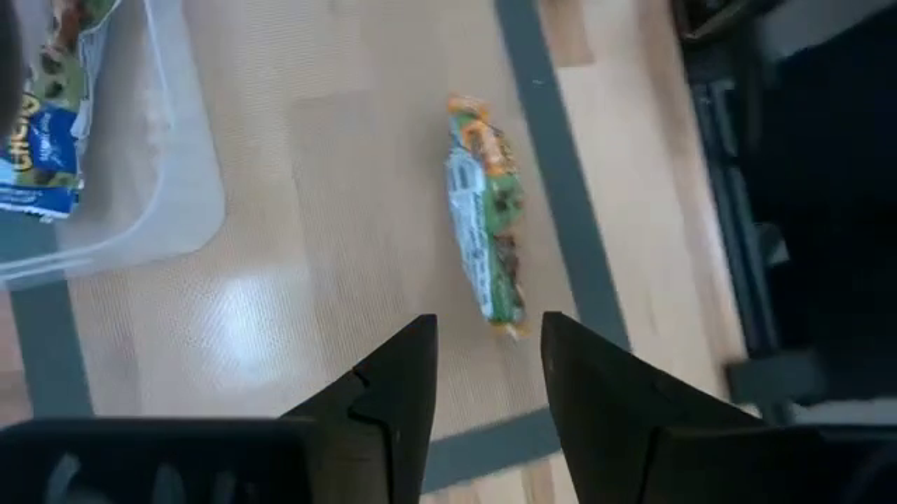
Estimate the red-and-green granola bar's real width, not how big it looks in the image. Measure in millimetres. -> 36 mm.
How long is the red-and-green granola bar in reality, in millimetres? -> 114 mm.
how far away is the red-and-green granola bar from the camera in this shot
Measure in millimetres. -> 233 mm.
